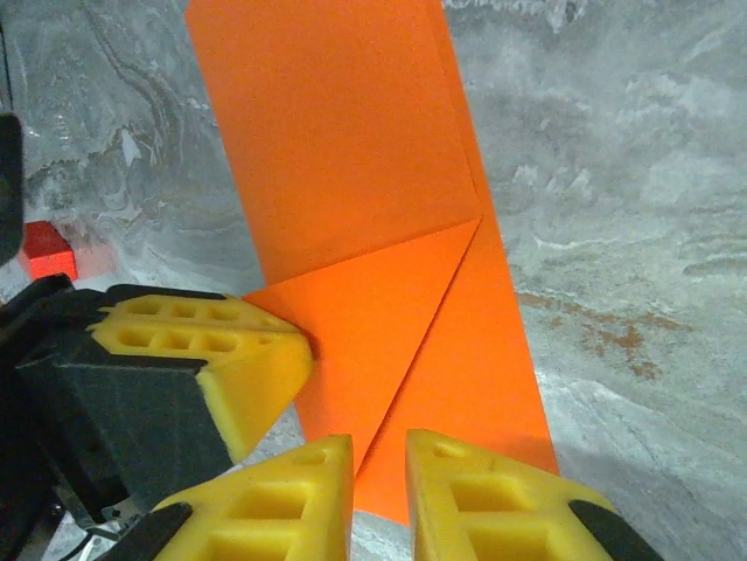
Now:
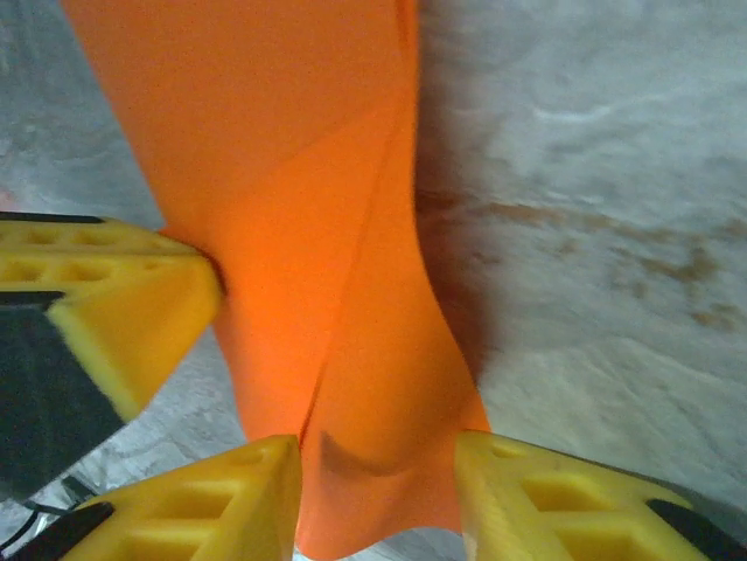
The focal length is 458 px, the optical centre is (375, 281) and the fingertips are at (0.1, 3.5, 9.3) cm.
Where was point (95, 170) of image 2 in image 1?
[213, 240]
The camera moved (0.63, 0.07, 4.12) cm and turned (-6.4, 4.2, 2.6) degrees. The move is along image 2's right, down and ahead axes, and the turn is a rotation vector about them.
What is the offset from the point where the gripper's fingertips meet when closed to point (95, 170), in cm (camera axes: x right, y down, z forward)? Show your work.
In image 1: (213, 240)
Lens distortion: small
Without the rotation = (213, 240) rotated by (6.4, -4.2, -2.6) degrees = (168, 194)
Shift in x = 168 - 95 = 73 px
Pixels from centre = 168 - 375 = -207 px
Depth = (focal length × move right - pixels from centre × move ahead) / shift = (458 × 0.63 - (-207) × 4.12) / 73 = (288.54 - (-852.84)) / 73 = 1141.38 / 73 = 15.6 cm
Right of the camera ≈ -9.7 cm
Down from the camera ≈ -3.8 cm
Offset = (right, down, depth) - fingertips = (-9.7, -3.8, 15.6) - (0.1, 3.5, 9.3) = (-9.8, -7.3, 6.3) cm
Between the fingers? no
